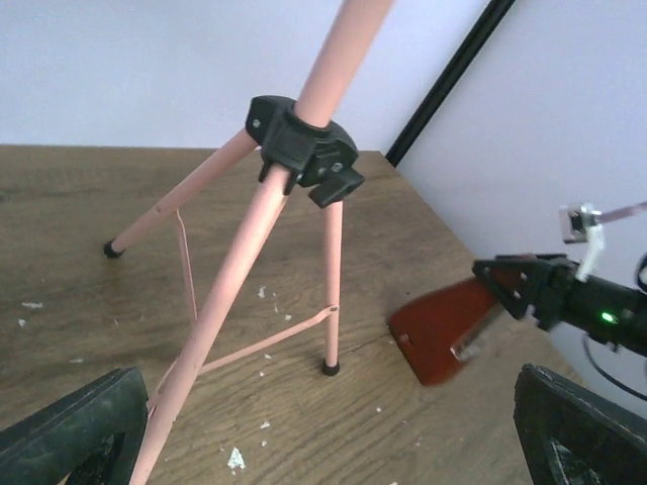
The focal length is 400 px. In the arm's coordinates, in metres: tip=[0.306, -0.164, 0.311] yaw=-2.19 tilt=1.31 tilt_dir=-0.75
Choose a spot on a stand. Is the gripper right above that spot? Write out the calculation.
Stand: at (308, 151)
Where the gripper would land: below the picture
Error right in the picture: about -0.007 m
Error up in the picture: about 0.122 m
Picture right, in the arm's axes = (cos(yaw), sin(yaw)) = (cos(-2.19), sin(-2.19)) = (-0.580, -0.814)
Picture up, in the arm's axes = (-sin(yaw), cos(yaw)) = (0.814, -0.580)
Move = error right * picture right + error up * picture up = -0.007 * (-0.580, -0.814) + 0.122 * (0.814, -0.580) = (0.103, -0.065) m
Target = tip + move = (0.306, -0.164) + (0.103, -0.065) = (0.409, -0.229) m
Distance to move = sqrt(0.103^2 + (-0.065)^2) = 0.122 m
Lined up (within 0.02 m)? 0.122 >= 0.02, so no
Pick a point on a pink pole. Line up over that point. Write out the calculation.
Pink pole: at (239, 147)
Where the gripper would land: below the picture
Error right in the picture: about -0.037 m
Error up in the picture: about 0.169 m
Picture right, in the arm's axes = (cos(yaw), sin(yaw)) = (cos(-2.19), sin(-2.19)) = (-0.580, -0.814)
Picture up, in the arm's axes = (-sin(yaw), cos(yaw)) = (0.814, -0.580)
Move = error right * picture right + error up * picture up = -0.037 * (-0.580, -0.814) + 0.169 * (0.814, -0.580) = (0.159, -0.068) m
Target = tip + move = (0.306, -0.164) + (0.159, -0.068) = (0.465, -0.232) m
Distance to move = sqrt(0.159^2 + (-0.068)^2) = 0.173 m
Lined up to begin with (within 0.02 m)? 0.173 >= 0.02, so no
